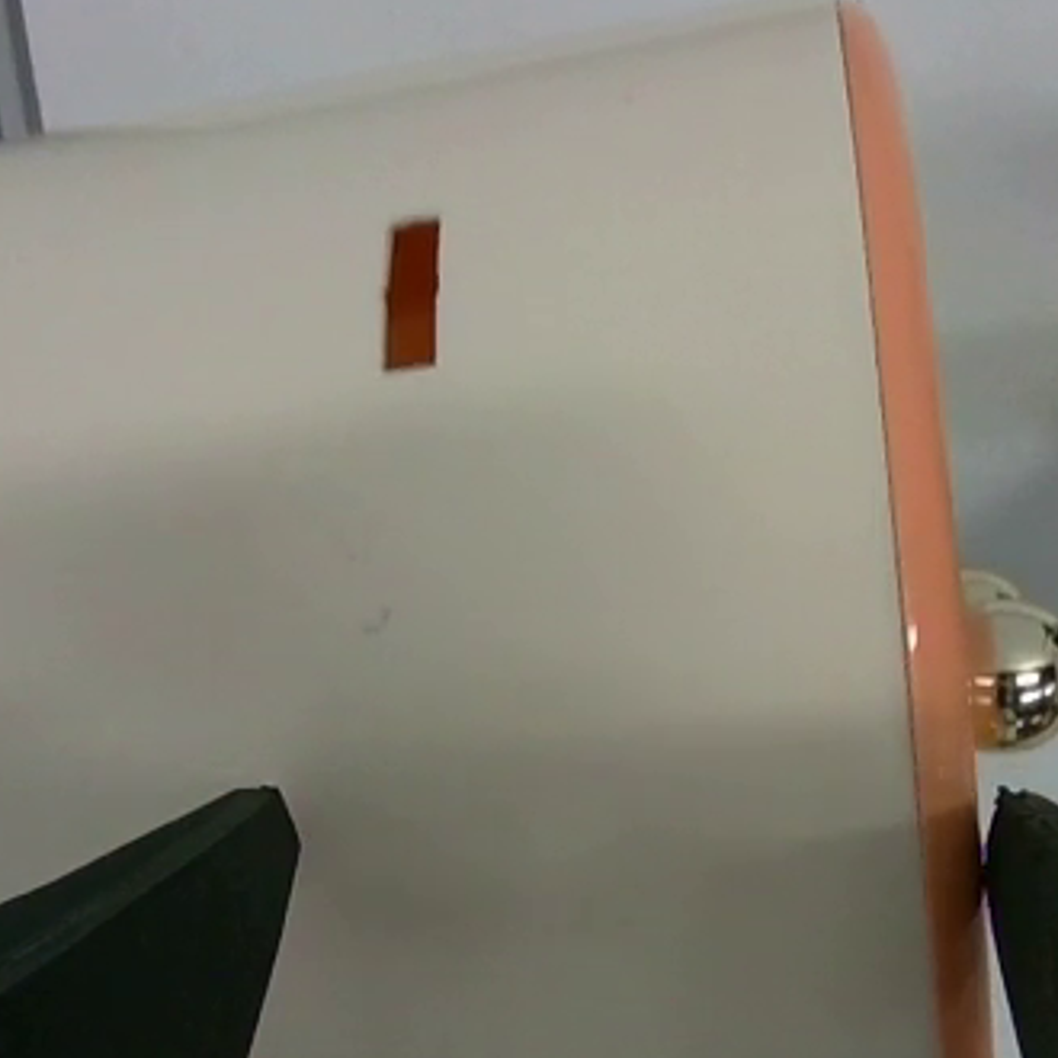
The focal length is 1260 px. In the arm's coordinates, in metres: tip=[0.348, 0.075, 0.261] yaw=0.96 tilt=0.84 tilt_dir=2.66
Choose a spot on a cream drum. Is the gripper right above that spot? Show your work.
Cream drum: pixel (354, 668)
Going straight down, the gripper lands at: (625, 820)
Error right in the image ≈ -0.029 m
Error up in the image ≈ 0.019 m
Image right, in the arm's axes = (cos(yaw), sin(yaw)) = (cos(0.96), sin(0.96)) = (0.574, 0.819)
Image up, in the arm's axes = (-sin(yaw), cos(yaw)) = (-0.819, 0.574)
Move = error right * image right + error up * image up = -0.029 * (0.574, 0.819) + 0.019 * (-0.819, 0.574) = (-0.032, -0.013) m
New position = tip + move = (0.348, 0.075) + (-0.032, -0.013) = (0.316, 0.062) m
Length of the move = sqrt((-0.032)^2 + (-0.013)^2) = 0.035 m
Lined up (within 0.02 m)? 0.035 >= 0.02, so no
